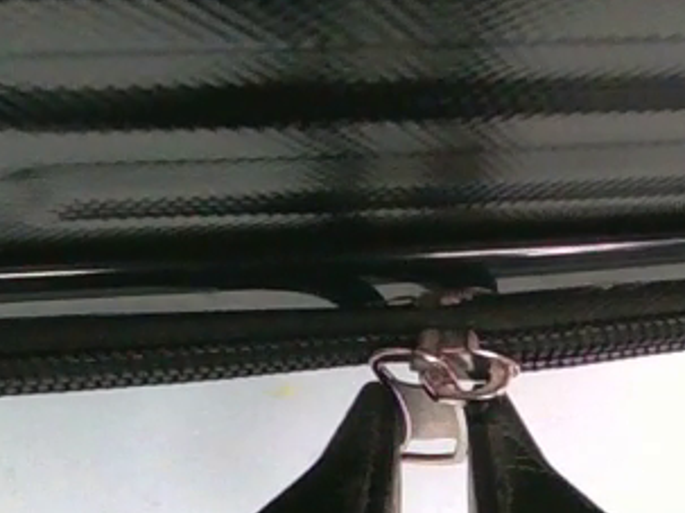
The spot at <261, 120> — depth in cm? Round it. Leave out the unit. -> 9
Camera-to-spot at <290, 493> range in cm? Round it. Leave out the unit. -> 10
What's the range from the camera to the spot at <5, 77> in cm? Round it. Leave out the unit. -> 8
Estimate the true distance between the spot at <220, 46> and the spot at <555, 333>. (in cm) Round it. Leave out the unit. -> 7
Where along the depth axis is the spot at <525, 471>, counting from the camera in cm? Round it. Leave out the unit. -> 11
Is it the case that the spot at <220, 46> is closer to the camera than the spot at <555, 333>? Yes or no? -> Yes.
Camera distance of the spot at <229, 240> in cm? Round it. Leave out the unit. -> 11
